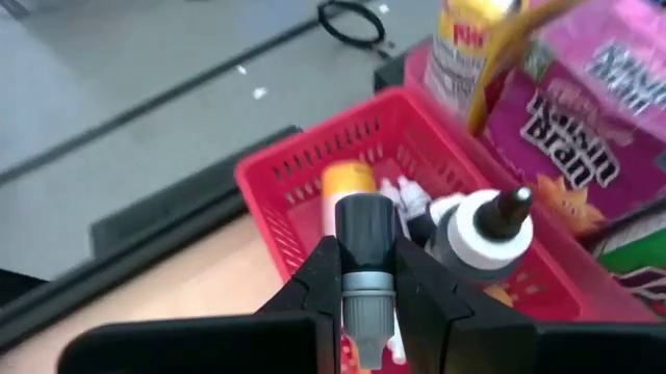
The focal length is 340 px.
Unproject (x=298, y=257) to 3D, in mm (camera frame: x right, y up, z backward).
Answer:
(-21, -38, -192)

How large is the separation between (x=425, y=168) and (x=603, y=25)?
4.27 inches

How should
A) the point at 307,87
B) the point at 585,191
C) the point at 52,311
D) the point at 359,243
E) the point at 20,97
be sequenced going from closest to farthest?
the point at 359,243, the point at 585,191, the point at 52,311, the point at 307,87, the point at 20,97

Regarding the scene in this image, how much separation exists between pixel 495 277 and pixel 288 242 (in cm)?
10.9

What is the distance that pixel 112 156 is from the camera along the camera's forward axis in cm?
129.5

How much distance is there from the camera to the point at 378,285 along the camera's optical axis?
89 millimetres

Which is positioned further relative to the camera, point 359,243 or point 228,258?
point 228,258

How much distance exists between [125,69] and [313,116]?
0.93 m

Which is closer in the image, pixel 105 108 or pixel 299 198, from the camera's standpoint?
pixel 299 198

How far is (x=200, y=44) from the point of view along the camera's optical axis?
152.3cm

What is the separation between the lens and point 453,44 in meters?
0.15

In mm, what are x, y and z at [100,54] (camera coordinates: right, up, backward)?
(-1101, 637, -1559)

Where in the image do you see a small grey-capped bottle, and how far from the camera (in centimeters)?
(364, 261), 9.1 centimeters

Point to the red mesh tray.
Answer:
[313,187]

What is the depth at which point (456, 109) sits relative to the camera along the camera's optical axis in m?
0.18

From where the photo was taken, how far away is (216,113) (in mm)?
1334

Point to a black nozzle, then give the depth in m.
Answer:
(484,231), 0.115 m

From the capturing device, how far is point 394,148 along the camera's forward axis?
22.9 centimetres

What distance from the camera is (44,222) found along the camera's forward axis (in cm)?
119.3

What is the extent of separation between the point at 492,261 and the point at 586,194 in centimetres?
6.1
